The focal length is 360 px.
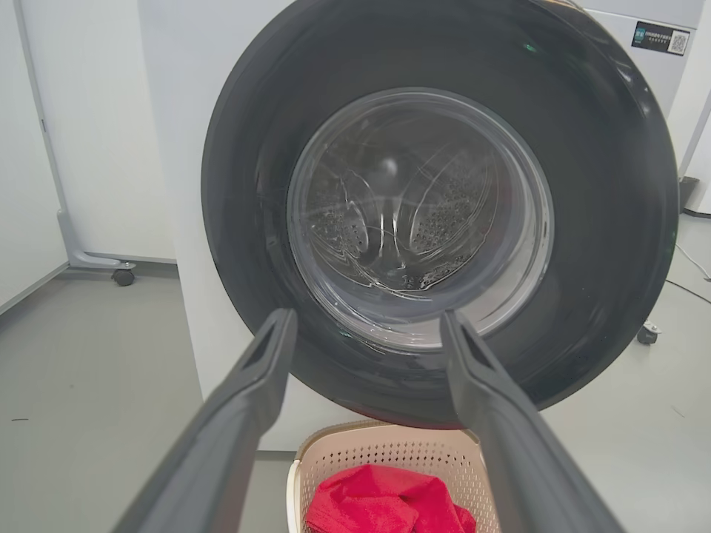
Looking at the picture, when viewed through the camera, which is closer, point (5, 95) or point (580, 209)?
point (580, 209)

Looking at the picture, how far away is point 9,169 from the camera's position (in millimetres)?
816

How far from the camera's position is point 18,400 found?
28.75 inches

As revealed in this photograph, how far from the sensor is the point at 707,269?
5.647 ft

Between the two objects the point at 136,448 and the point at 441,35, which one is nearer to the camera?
the point at 441,35

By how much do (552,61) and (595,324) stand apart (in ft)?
0.794

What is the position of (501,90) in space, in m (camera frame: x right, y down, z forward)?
(0.129, -0.154, 0.309)

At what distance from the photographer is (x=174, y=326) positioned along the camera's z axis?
38.93 inches

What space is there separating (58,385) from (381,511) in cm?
72.5

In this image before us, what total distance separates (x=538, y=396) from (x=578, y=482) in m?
0.382

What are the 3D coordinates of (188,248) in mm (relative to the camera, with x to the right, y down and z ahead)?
(-217, -23, 486)

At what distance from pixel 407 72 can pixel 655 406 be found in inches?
39.15

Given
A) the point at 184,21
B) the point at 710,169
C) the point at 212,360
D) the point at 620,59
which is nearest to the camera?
the point at 620,59

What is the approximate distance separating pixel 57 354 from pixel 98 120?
56.2 centimetres

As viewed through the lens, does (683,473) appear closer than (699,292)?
Yes

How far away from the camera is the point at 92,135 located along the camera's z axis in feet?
2.965

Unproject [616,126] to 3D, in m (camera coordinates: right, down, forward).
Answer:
(0.212, -0.114, 0.279)

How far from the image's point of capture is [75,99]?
0.864 m

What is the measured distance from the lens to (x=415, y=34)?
29.7 centimetres

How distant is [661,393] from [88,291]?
1.611 m

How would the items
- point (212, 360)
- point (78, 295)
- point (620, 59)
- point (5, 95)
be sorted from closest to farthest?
point (620, 59), point (212, 360), point (5, 95), point (78, 295)

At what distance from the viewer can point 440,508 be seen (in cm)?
49.4

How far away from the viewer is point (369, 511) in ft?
1.541
